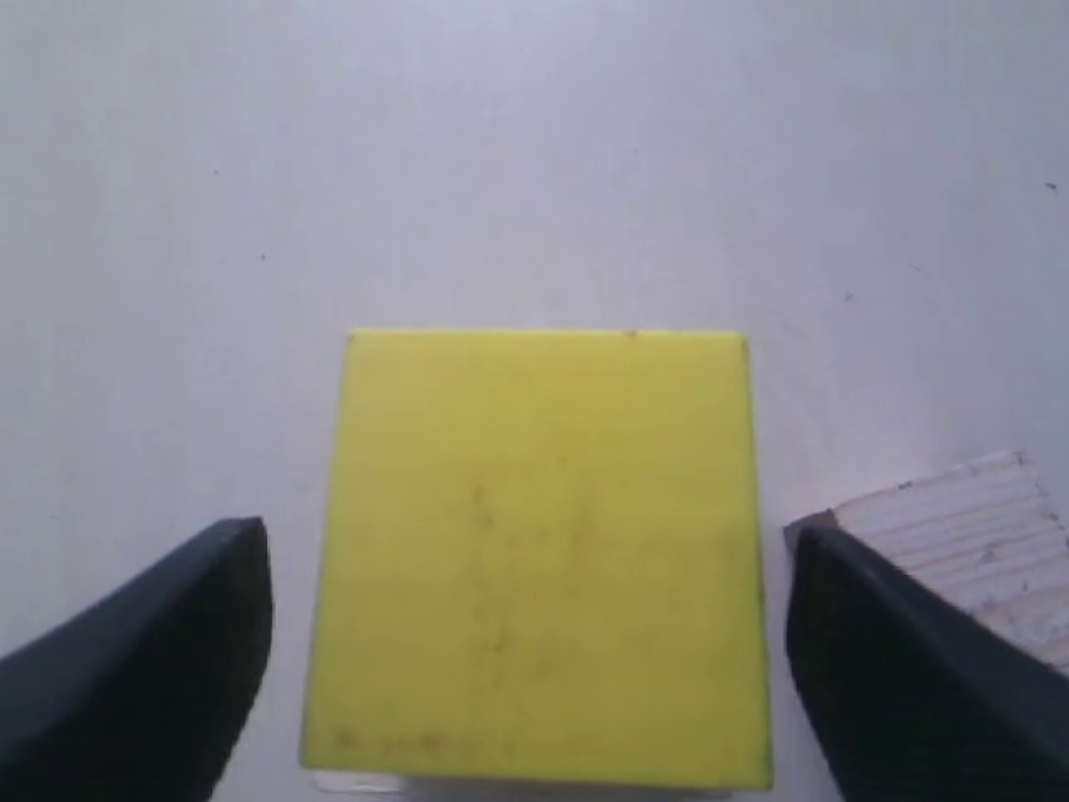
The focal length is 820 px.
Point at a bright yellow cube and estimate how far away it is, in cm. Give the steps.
Position in the image: (540, 593)
Edge pixels: (325, 549), (759, 561)
Size in pixels = sqrt((759 - 325)^2 + (561 - 549)^2) = 434 px
Actual size ≈ 5.8 cm
Distance from the camera = focal length * actual size / size in pixels = 820 * 5.8 / 434 = 11.0 cm
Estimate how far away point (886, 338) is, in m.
0.264
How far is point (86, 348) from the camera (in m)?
0.276
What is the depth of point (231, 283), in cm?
28.1
